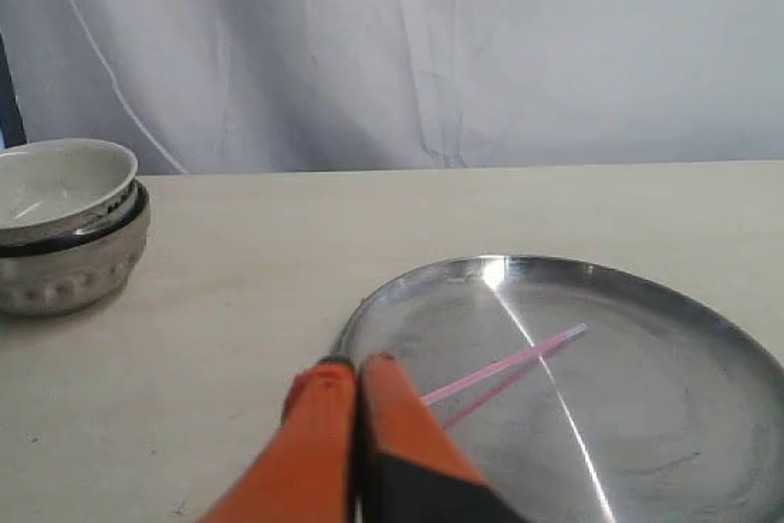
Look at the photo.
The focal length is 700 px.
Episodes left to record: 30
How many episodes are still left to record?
There are 30 episodes left to record.

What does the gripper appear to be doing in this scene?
It seems to be handling a thin pink straw over a round metal tray.

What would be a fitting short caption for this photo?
Orange gripper at work on a tabletop

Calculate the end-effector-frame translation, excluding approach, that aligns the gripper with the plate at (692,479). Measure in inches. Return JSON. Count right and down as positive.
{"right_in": 6.7, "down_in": 6.9}

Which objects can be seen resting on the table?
stacked bowls, a round metal tray, a pink straw

